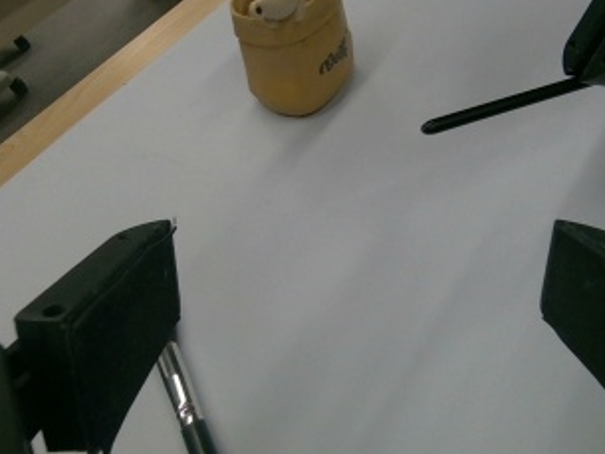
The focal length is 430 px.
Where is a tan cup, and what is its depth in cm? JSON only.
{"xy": [296, 52], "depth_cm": 28.1}
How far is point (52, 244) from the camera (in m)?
0.308
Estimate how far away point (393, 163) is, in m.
0.280
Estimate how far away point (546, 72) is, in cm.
29.4
